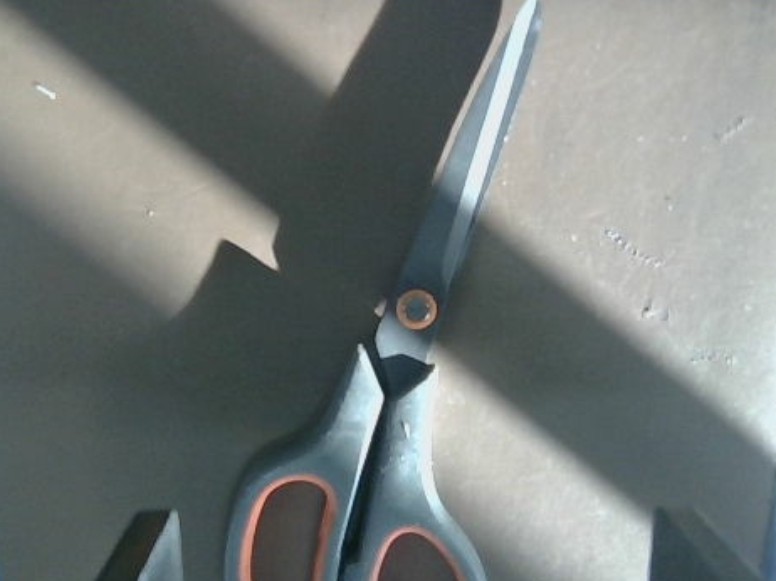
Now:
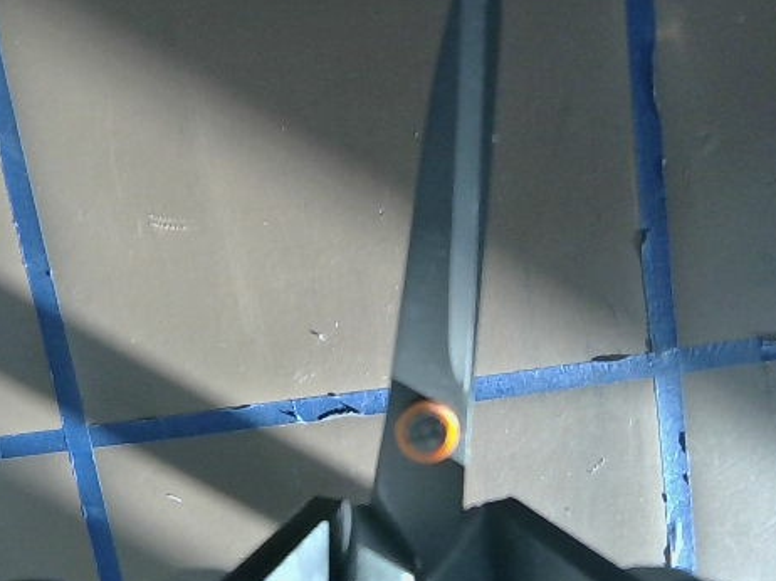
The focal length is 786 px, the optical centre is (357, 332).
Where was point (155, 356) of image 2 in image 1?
out of view
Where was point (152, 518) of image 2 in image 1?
[5, 122]
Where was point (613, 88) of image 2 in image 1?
out of view
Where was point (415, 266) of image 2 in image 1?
moved
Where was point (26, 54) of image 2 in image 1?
out of view
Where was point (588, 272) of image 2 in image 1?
out of view
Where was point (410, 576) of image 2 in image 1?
moved
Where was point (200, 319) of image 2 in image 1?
out of view
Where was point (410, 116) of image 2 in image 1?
out of view
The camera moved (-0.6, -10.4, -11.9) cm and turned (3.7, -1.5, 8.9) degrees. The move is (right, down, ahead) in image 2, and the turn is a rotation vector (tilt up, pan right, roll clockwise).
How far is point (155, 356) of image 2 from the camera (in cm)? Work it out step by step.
Same point in image 1: out of view, so can't triangulate
Depth ≈ 31.4 cm
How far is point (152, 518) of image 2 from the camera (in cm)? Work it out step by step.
Same point in image 1: (5, 122)
Lens distortion: small
Corrected for the turn = (5, 122) rotated by (-3.7, 1.5, -8.9) degrees = (10, 231)
Shift in y = 231 - 518 = -287 px
Pixels from centre = 231 - 332 = -101 px
Depth = (focal length · move down - pixels from centre · move ahead) / shift = (786 · (-10.4) - (-101) · (-11.9)) / (-287) = (-8174.4 - 1201.9) / (-287) = -9376.3 / (-287) = 32.7 cm
